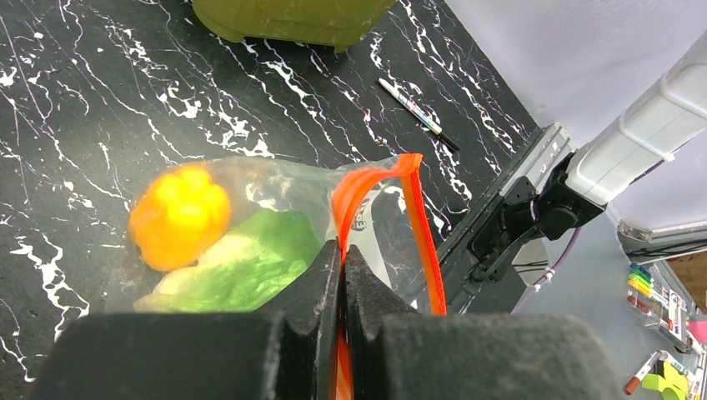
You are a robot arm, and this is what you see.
Input: Determine the distance from the yellow-orange pepper seen at (180, 217) to the pen seen at (406, 102). (in centimeters)
Output: 37.3 centimetres
Input: 6 centimetres of clearance, enough for the yellow-orange pepper seen at (180, 217)? Return a boolean.
Output: false
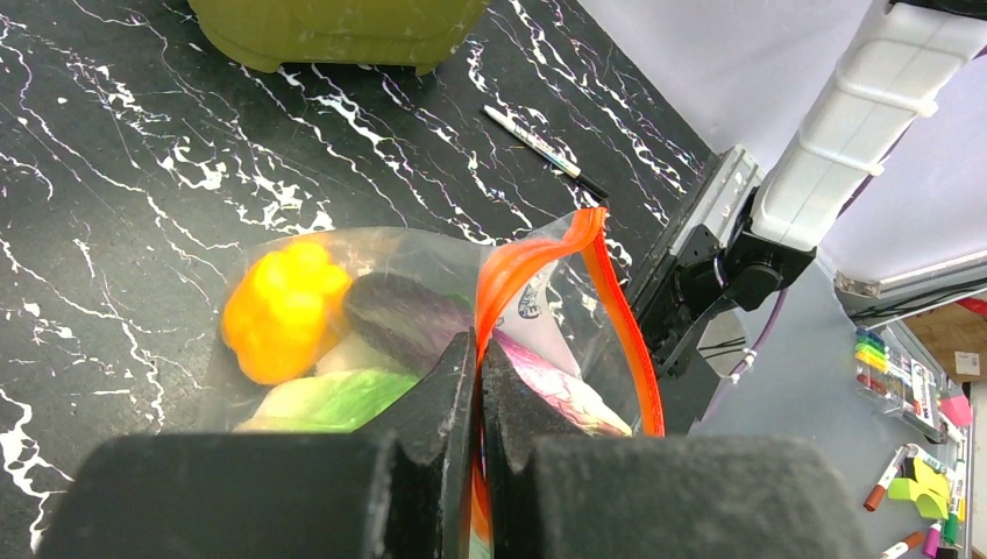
Input: Determine the distance from the yellow-orange pepper seen at (282, 325) to the pen seen at (523, 134). (in centimeters)
Output: 33.5 centimetres
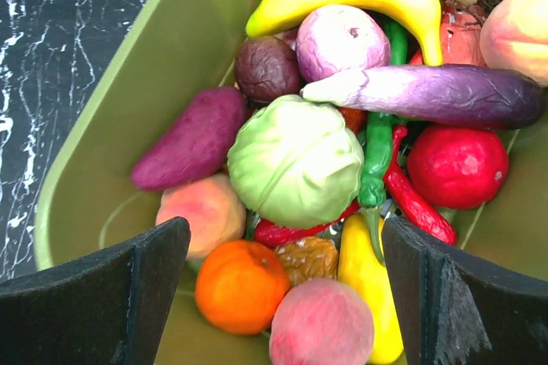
Input: Determine the distance from the eggplant seen at (453, 94) to the orange fruit seen at (242, 284). (in centimeters)
Output: 19.3 centimetres
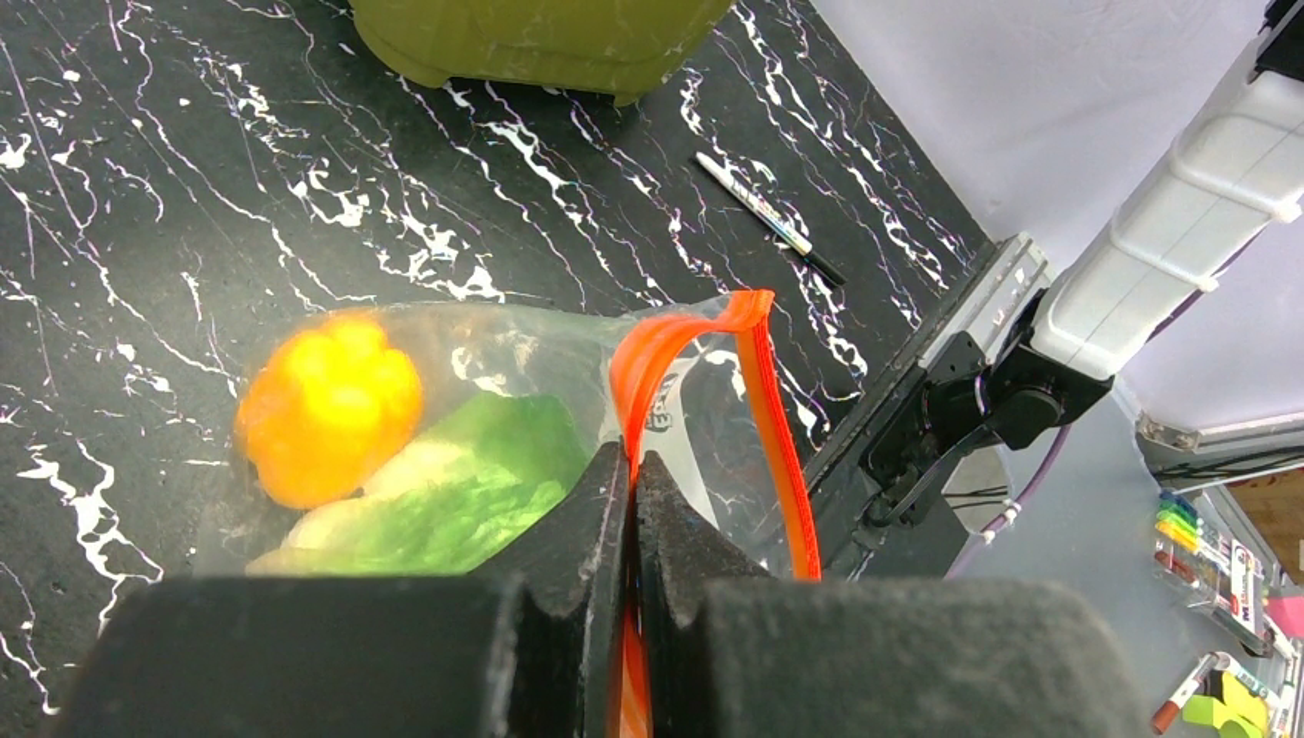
Input: Determine the distance from the yellow-orange pepper seen at (328, 414) to the pen seen at (749, 199). (in centimeters)
Output: 37.7 centimetres
